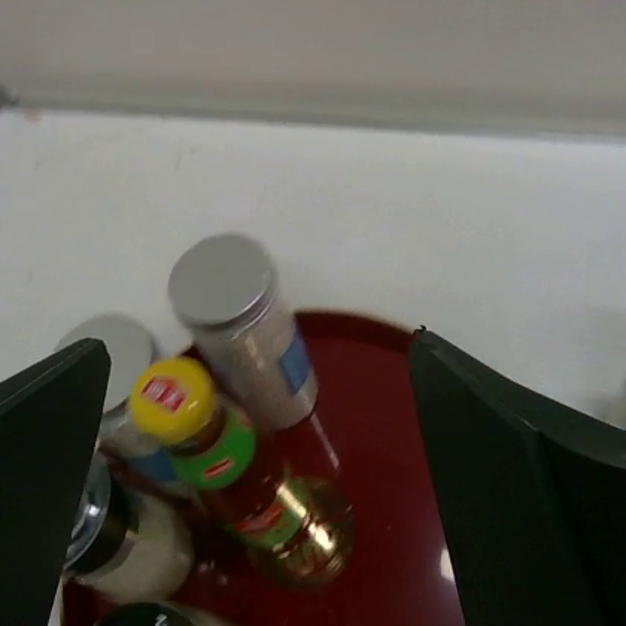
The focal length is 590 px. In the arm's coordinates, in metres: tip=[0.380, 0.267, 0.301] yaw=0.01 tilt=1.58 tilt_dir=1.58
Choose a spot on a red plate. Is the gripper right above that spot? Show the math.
Red plate: at (358, 440)
Going straight down, the gripper lands at: (377, 586)
Offset right in the picture ≈ -0.002 m
Offset up in the picture ≈ 0.089 m
Picture right, in the arm's axes = (cos(yaw), sin(yaw)) = (cos(0.01), sin(0.01)) = (1.000, 0.010)
Picture up, in the arm's axes = (-sin(yaw), cos(yaw)) = (-0.010, 1.000)
Move = offset right × picture right + offset up × picture up = -0.002 × (1.000, 0.010) + 0.089 × (-0.010, 1.000) = (-0.003, 0.089) m
New position = tip + move = (0.380, 0.267) + (-0.003, 0.089) = (0.377, 0.356) m
Distance to move = √((-0.003)² + 0.089²) = 0.089 m
Lined up (within 0.02 m)? 0.089 ≥ 0.02, so no
